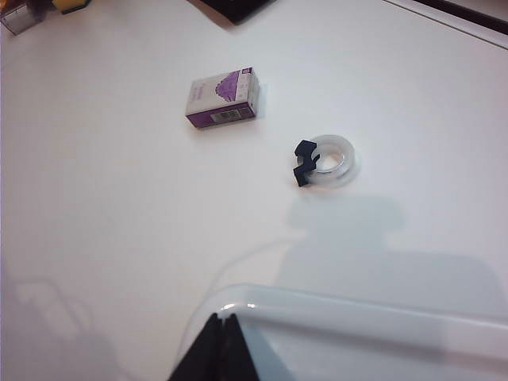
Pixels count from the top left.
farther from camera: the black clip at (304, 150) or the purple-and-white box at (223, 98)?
the purple-and-white box

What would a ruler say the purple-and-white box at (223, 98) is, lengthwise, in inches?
3.2 in

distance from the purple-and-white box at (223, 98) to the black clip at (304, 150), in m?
0.118 m

